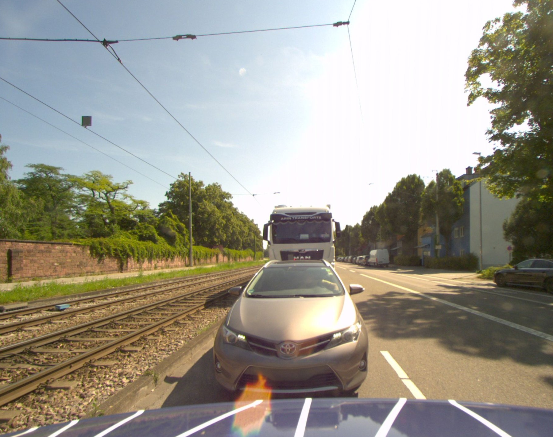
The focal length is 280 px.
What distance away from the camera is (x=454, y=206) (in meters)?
27.6

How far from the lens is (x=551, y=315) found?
6.37 meters

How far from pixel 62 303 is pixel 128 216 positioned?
113 feet

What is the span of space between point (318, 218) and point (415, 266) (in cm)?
2953

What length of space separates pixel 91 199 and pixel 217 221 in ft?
56.9

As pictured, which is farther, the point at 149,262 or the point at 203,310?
the point at 149,262

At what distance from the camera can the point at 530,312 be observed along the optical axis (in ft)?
21.9

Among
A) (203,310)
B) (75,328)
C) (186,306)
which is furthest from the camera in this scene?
(186,306)

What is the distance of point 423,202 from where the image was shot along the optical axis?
31.5m

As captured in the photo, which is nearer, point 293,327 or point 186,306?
point 293,327

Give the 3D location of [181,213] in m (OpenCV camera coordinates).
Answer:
(-18.00, -0.52, 57.89)

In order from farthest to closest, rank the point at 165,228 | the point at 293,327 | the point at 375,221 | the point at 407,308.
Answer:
the point at 375,221
the point at 165,228
the point at 407,308
the point at 293,327

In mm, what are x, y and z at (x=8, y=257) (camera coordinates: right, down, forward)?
(-12682, 2010, 14934)

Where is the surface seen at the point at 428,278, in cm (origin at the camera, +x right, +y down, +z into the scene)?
(1101, 425, 1850)

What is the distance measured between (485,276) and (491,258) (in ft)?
48.7

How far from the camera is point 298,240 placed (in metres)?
10.2

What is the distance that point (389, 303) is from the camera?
861 cm

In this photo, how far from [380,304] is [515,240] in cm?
1849

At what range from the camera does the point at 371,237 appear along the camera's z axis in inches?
2355

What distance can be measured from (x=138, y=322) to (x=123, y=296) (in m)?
5.30

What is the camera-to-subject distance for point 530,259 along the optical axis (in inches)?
716

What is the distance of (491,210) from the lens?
28.6 metres

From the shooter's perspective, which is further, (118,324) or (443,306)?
(443,306)
